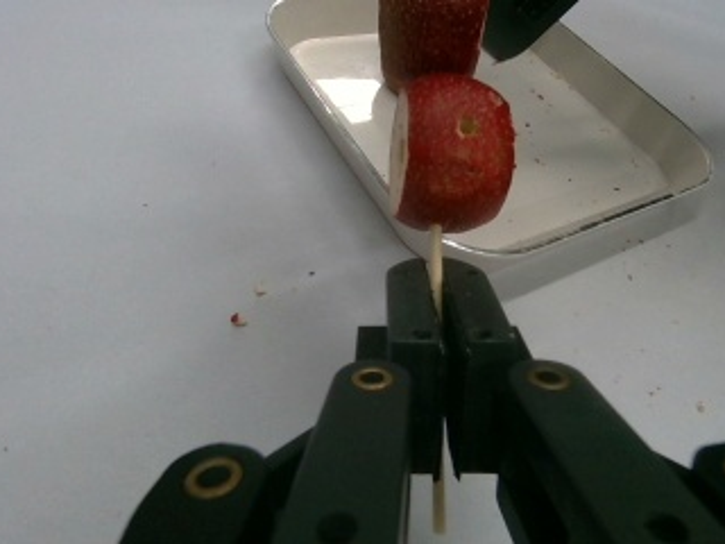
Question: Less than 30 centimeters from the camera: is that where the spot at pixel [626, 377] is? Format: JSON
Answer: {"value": true}

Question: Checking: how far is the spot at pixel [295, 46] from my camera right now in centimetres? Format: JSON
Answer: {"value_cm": 21.2}

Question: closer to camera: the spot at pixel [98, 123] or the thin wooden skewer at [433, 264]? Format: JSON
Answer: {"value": "thin wooden skewer at [433, 264]"}

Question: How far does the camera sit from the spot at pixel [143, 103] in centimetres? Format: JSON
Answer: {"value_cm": 17.6}

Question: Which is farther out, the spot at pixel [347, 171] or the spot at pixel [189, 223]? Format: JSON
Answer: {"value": "spot at pixel [347, 171]"}

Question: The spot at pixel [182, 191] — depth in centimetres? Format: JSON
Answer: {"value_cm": 15.5}

